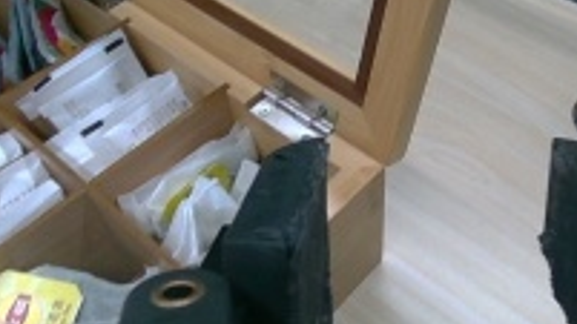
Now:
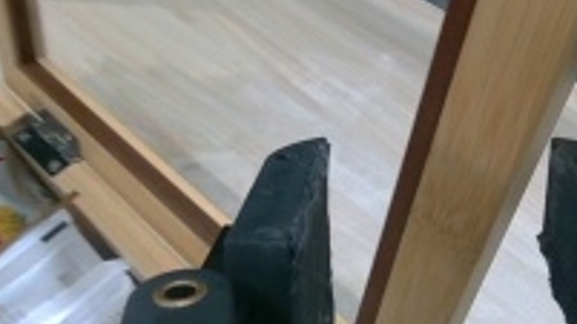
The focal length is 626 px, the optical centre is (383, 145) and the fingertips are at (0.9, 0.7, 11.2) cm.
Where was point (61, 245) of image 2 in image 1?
[118, 58]
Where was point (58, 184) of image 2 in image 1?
[113, 15]
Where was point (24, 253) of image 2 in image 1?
[90, 59]
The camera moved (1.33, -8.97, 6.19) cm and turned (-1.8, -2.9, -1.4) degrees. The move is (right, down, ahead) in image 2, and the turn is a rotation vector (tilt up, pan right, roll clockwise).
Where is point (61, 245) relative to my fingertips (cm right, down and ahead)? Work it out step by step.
Match in image 1: (118, 58)
Lens distortion: small
With the camera's turn undone = (118, 58) rotated by (1.8, 2.9, 1.4) degrees = (156, 34)
Disparity in y = 34 - 245 = -211 px
Pixels from centre = 34 - 145 = -111 px
Depth = (focal length × move down - pixels from centre × move ahead) / disparity = (626 × (-8.97) - (-111) × 6.19) / (-211) = (-5615.22 - (-687.09)) / (-211) = -4928.13 / (-211) = 23.4 cm
Right of the camera = (x - centre x) × depth / focal length = (61 - 383) × 23.4 / 626 = -12.0 cm
Down from the camera = (y - centre y) × depth / focal length = (245 - 145) × 23.4 / 626 = 3.7 cm
From the fingertips = (right, down, depth) - fingertips = (-12.0, 3.7, 23.4) - (0.9, 0.7, 11.2) = (-12.9, 3.0, 12.2) cm
Is that point where the fingertips would close? no
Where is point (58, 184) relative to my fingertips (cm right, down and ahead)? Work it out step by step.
Match in image 1: (113, 15)
Lens distortion: small
With the camera's turn undone = (113, 15) rotated by (1.8, 2.9, 1.4) degrees = (151, -9)
Disparity in y = -9 - 184 = -193 px
Pixels from centre = -9 - 145 = -154 px
Depth = (focal length × move down - pixels from centre × move ahead) / disparity = (626 × (-8.97) - (-154) × 6.19) / (-193) = (-5615.22 - (-953.26)) / (-193) = -4661.96 / (-193) = 24.2 cm
Right of the camera = (x - centre x) × depth / focal length = (58 - 383) × 24.2 / 626 = -12.6 cm
Down from the camera = (y - centre y) × depth / focal length = (184 - 145) × 24.2 / 626 = 1.5 cm
From the fingertips = (right, down, depth) - fingertips = (-12.6, 1.5, 24.2) - (0.9, 0.7, 11.2) = (-13.5, 0.8, 13.0) cm
Is that point where the fingertips would close? no
